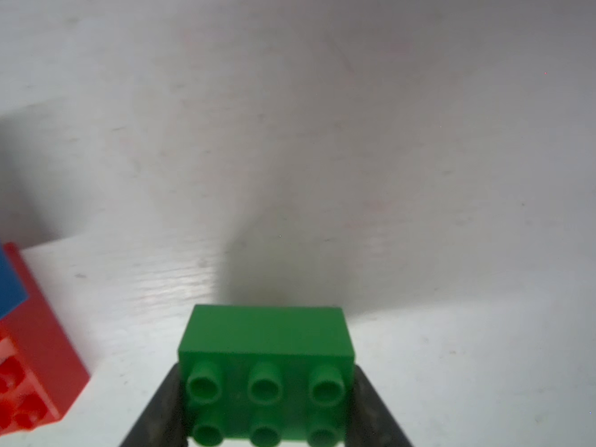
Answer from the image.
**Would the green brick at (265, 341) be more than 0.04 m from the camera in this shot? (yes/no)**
yes

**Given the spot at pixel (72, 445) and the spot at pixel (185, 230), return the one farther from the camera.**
the spot at pixel (72, 445)

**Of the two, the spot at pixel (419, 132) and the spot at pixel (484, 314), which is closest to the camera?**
the spot at pixel (419, 132)

